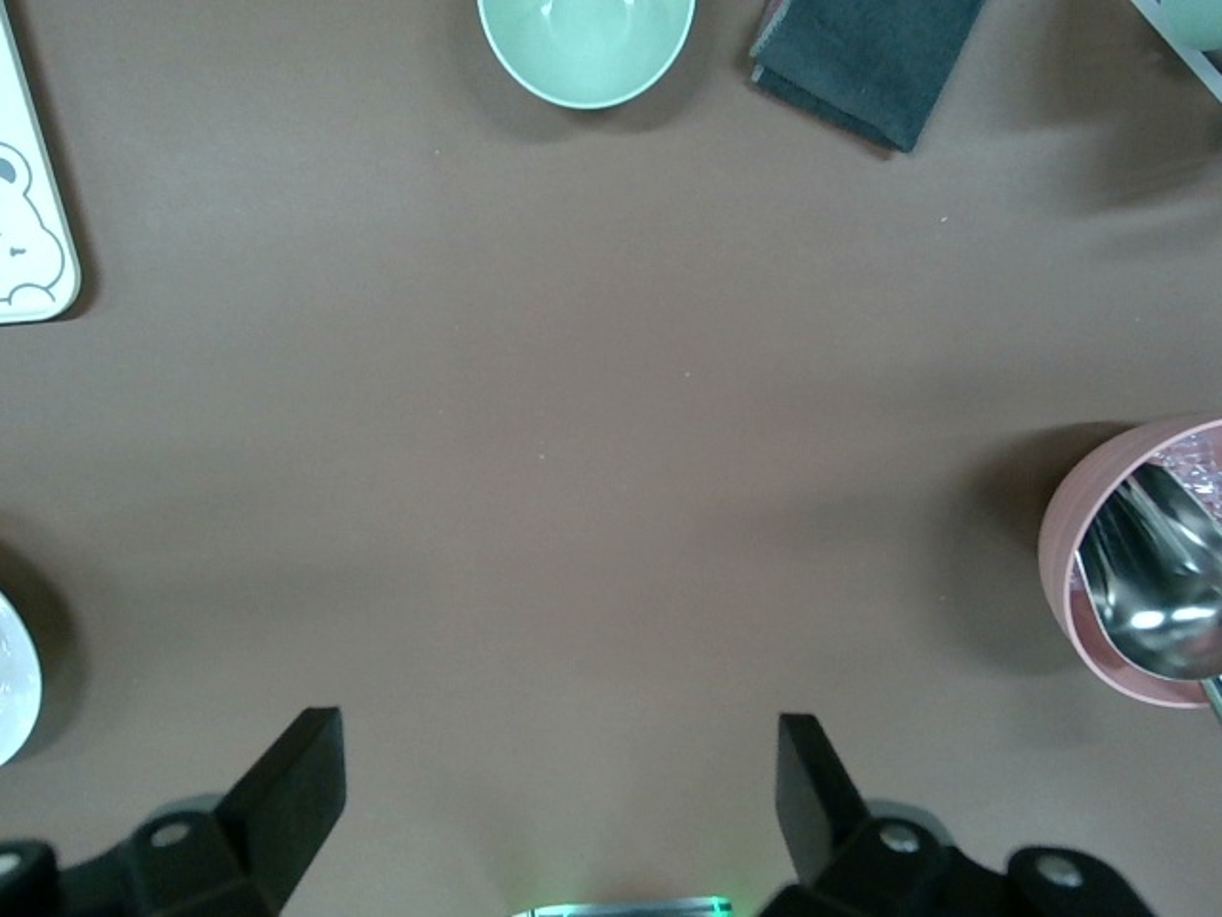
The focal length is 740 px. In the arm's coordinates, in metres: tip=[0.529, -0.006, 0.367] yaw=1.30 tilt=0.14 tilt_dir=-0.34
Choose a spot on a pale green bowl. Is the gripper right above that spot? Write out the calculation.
Pale green bowl: at (583, 42)
Going straight down, the gripper lands at: (599, 415)
Error right in the image ≈ -0.006 m
Error up in the image ≈ 0.234 m
Image right, in the arm's axes = (cos(yaw), sin(yaw)) = (cos(1.30), sin(1.30)) = (0.267, 0.964)
Image up, in the arm's axes = (-sin(yaw), cos(yaw)) = (-0.964, 0.267)
Move = error right × image right + error up × image up = -0.006 × (0.267, 0.964) + 0.234 × (-0.964, 0.267) = (-0.227, 0.057) m
Goal = tip + move = (0.529, -0.006) + (-0.227, 0.057) = (0.302, 0.051) m
Distance to move = √((-0.227)² + 0.057²) = 0.234 m
Lined up (within 0.02 m)? 0.234 ≥ 0.02, so no
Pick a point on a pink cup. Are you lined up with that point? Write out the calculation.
Pink cup: at (1072, 541)
Going straight down, the gripper lands at: (599, 415)
Error right in the image ≈ 0.305 m
Error up in the image ≈ -0.074 m
Image right, in the arm's axes = (cos(yaw), sin(yaw)) = (cos(1.30), sin(1.30)) = (0.267, 0.964)
Image up, in the arm's axes = (-sin(yaw), cos(yaw)) = (-0.964, 0.267)
Move = error right × image right + error up × image up = 0.305 × (0.267, 0.964) + (-0.074) × (-0.964, 0.267) = (0.153, 0.274) m
Goal = tip + move = (0.529, -0.006) + (0.153, 0.274) = (0.682, 0.268) m
Distance to move = √(0.153² + 0.274²) = 0.314 m
Lined up (within 0.02 m)? 0.314 ≥ 0.02, so no
